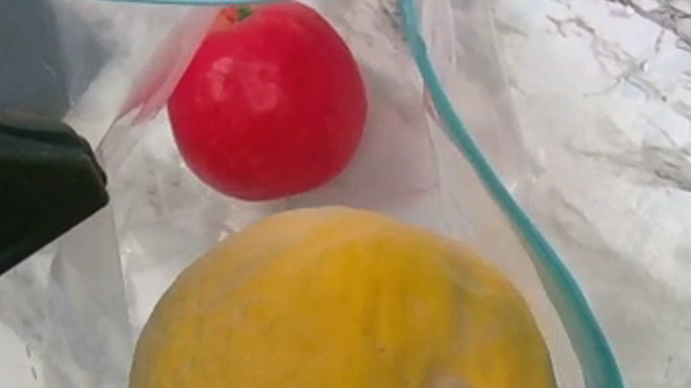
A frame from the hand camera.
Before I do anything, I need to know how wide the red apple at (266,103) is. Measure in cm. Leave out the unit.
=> 6.8
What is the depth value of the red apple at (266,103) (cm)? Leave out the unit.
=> 28.7
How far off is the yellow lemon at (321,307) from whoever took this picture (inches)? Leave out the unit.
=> 4.6
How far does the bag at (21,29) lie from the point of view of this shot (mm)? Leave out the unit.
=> 392
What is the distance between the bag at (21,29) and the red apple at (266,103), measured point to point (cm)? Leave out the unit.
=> 18.5
